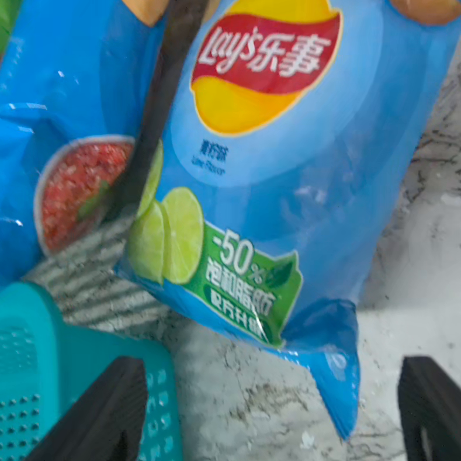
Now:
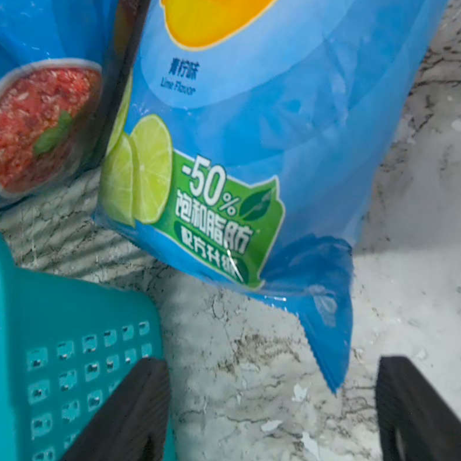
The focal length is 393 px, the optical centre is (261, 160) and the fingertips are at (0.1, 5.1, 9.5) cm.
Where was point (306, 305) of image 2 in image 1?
[317, 360]
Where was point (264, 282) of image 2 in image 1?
[285, 342]
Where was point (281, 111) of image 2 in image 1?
[301, 196]
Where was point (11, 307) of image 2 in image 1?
[61, 361]
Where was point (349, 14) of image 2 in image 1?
[356, 118]
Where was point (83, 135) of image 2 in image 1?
[110, 196]
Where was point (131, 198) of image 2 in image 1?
[162, 259]
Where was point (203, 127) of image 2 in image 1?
[232, 204]
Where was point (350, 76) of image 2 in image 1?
[356, 168]
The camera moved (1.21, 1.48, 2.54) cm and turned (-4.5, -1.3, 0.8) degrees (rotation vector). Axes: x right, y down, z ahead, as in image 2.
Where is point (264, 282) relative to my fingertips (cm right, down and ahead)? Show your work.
Match in image 1: (285, 342)
Lens distortion: small
With the camera's turn undone = (285, 342) rotated by (4.5, 1.3, -0.8) degrees = (295, 306)
Disparity in x = 295 - 264 = 31 px
Pixels from centre = 295 - 261 = 34 px
Depth = (focal length · move right - pixels from centre · move ahead) / disparity = (393 · 1.21 - 34 · 2.54) / 31 = (475.53 - 86.36) / 31 = 389.17 / 31 = 12.6 cm
Right of the camera ≈ 0.1 cm
Down from the camera ≈ 3.7 cm
Offset = (right, down, depth) - fingertips = (0.1, 3.7, 12.6) - (0.1, 5.1, 9.5) = (0.0, -1.4, 3.1) cm
If I closed now, would that point be between the fingertips? no
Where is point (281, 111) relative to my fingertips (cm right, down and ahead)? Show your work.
Match in image 1: (301, 196)
Lens distortion: small, but non-square pixels can throw off triangulation
Estimated depth ≈ 12.5 cm
Right of the camera ≈ 0.7 cm
Down from the camera ≈ -1.4 cm
Offset = (right, down, depth) - fingertips = (0.7, -1.4, 12.5) - (0.1, 5.1, 9.5) = (0.6, -6.5, 3.0) cm
If I closed now, would that point be between the fingertips? no
